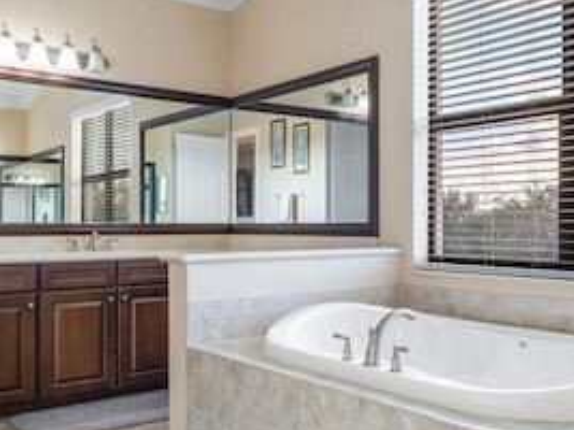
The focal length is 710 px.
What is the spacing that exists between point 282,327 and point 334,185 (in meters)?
1.40

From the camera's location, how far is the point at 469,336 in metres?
2.95

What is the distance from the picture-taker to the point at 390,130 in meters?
3.70

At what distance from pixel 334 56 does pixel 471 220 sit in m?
1.39

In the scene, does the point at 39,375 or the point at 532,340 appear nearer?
the point at 532,340

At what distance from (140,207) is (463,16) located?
250cm

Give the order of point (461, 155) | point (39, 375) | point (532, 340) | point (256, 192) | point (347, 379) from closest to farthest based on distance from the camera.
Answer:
point (347, 379) < point (532, 340) < point (461, 155) < point (39, 375) < point (256, 192)

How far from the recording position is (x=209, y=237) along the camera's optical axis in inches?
202

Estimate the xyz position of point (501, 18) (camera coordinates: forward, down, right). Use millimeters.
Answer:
(3160, -903, 992)

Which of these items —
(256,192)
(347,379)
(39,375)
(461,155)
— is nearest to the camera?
(347,379)

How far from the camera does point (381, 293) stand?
11.8ft

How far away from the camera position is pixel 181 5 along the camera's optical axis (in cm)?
506

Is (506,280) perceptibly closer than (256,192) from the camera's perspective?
Yes

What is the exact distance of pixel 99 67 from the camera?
4.73m

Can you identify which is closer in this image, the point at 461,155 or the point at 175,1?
the point at 461,155

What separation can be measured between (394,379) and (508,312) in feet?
3.82

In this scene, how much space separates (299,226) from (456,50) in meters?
1.57

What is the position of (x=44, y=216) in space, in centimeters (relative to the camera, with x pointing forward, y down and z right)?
(457, 2, -142)

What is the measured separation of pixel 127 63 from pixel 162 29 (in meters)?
0.35

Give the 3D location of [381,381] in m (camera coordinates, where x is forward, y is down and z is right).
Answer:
(2.13, 0.51, 0.30)

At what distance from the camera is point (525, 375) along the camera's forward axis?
8.85ft

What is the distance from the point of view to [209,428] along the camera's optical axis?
9.51ft

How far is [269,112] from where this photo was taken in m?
4.77
